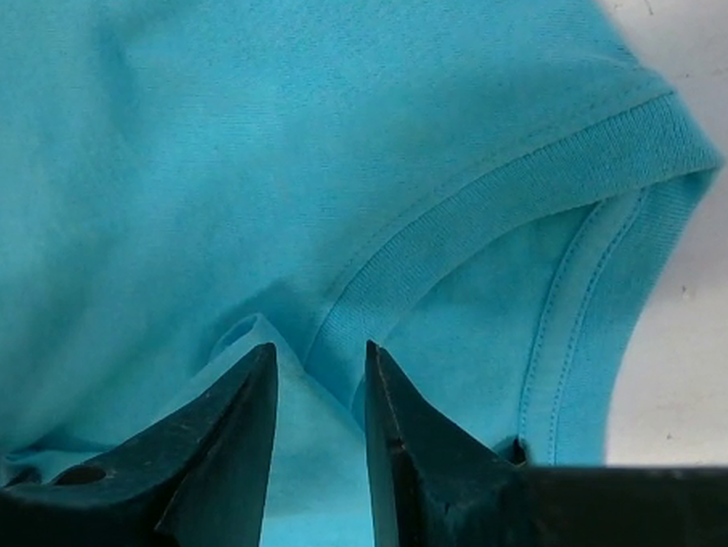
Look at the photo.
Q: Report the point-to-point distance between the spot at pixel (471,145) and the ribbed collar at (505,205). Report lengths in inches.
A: approx 0.6 inches
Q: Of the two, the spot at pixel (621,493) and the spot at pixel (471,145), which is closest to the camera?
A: Should be the spot at pixel (621,493).
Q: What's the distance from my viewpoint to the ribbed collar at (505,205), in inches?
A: About 5.8 inches.
